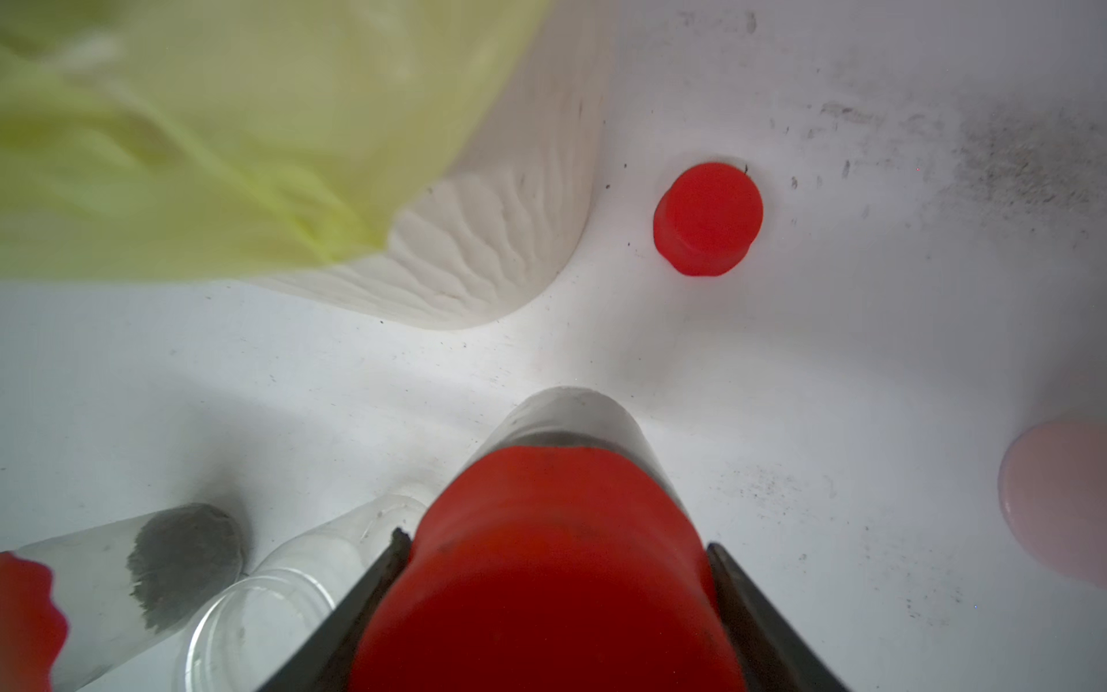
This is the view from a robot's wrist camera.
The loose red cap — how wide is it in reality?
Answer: about 6.6 centimetres
